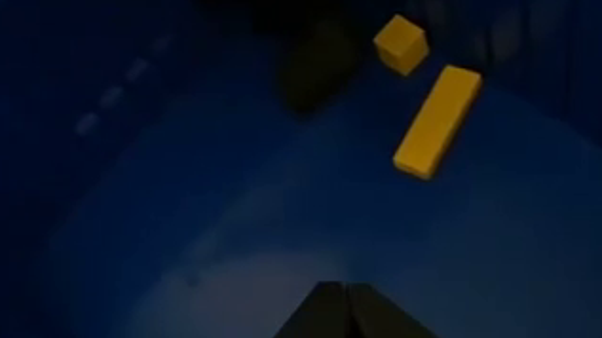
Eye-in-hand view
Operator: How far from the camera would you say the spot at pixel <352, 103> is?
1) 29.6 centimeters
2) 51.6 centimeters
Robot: 2
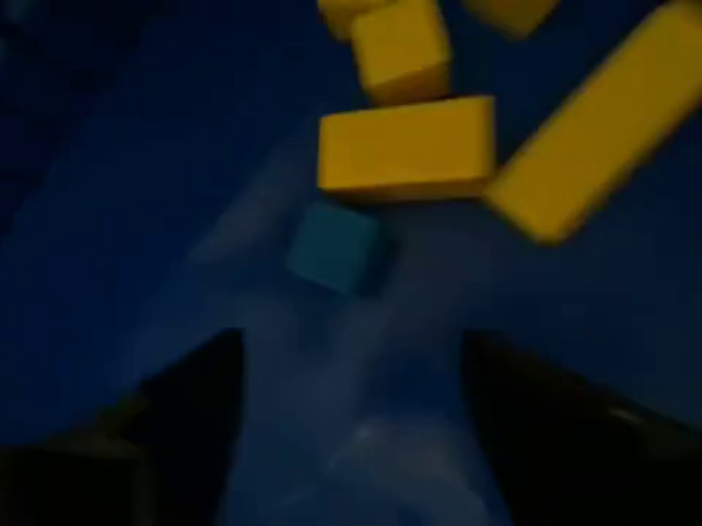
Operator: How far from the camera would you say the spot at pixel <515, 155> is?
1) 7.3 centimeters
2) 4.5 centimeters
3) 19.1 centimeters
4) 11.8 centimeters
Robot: 3
